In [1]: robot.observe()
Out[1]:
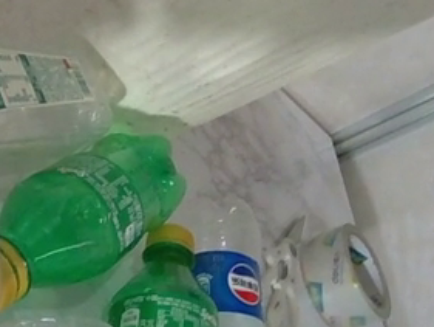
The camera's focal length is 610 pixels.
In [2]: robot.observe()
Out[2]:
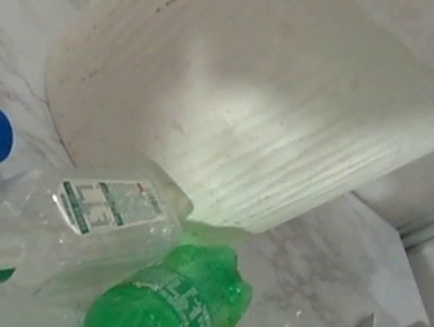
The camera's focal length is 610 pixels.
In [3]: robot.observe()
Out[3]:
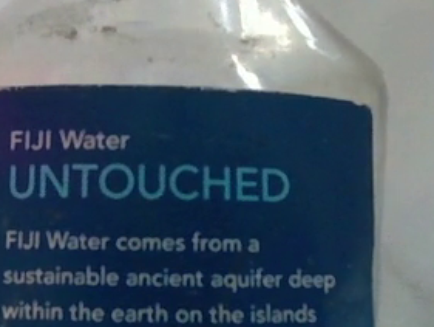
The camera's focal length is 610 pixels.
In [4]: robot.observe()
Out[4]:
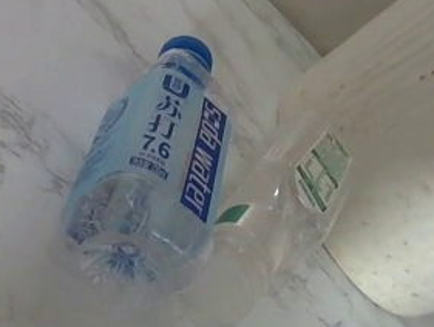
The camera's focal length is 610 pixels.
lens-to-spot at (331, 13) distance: 0.607 m
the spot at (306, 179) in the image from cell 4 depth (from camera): 0.336 m
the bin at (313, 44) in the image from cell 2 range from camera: 0.323 m
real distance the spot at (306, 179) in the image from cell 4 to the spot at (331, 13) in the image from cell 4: 0.318 m
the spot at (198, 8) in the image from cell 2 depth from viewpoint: 0.346 m
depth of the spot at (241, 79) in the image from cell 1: 0.376 m
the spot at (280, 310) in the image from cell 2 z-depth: 0.527 m
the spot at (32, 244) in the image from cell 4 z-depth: 0.251 m
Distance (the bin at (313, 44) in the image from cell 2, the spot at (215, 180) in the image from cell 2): 0.110 m
